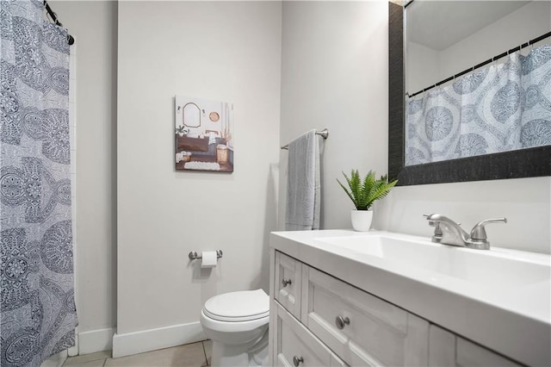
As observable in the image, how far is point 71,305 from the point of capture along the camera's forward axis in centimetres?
146

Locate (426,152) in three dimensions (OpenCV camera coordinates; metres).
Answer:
(0.57, -0.12, 0.96)

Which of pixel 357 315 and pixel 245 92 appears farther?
pixel 245 92

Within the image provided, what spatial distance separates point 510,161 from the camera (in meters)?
0.69

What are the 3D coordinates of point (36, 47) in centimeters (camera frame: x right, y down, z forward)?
(-112, -64, 119)

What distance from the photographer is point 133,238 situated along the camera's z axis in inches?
67.4

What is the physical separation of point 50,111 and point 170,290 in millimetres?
1305

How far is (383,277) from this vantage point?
0.47 meters

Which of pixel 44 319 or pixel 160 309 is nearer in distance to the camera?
pixel 44 319

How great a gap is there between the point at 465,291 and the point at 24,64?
172cm

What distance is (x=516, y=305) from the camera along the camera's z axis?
1.01ft

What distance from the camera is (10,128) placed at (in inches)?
39.8

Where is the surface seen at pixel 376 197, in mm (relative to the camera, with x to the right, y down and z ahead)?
(413, 58, 1035)

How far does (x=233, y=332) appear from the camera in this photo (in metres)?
1.24

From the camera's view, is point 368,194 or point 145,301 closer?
point 368,194

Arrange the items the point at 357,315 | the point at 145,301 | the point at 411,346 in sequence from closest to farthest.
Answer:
the point at 411,346 → the point at 357,315 → the point at 145,301

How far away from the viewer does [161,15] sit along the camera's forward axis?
1799mm

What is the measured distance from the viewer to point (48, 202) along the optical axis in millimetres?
1319

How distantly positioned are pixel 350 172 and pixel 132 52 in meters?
1.66

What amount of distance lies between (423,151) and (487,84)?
277mm

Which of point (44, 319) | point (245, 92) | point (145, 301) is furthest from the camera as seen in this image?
point (245, 92)

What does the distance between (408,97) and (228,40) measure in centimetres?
153

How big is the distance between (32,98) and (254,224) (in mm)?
1476
